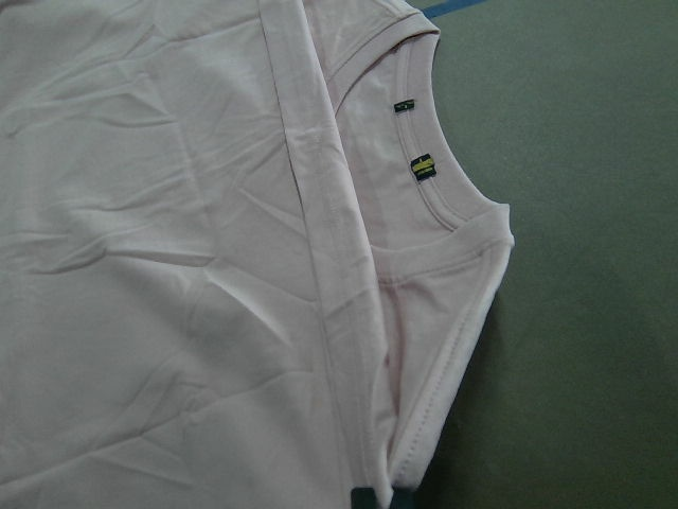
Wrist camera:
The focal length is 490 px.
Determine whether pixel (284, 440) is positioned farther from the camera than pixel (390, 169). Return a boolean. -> False
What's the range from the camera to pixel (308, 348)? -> 25.1 cm.
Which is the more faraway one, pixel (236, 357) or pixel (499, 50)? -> Pixel (499, 50).
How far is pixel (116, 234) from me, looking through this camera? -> 30.6 cm.
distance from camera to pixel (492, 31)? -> 30.7 cm.
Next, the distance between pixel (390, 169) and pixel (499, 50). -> 10.3 cm.
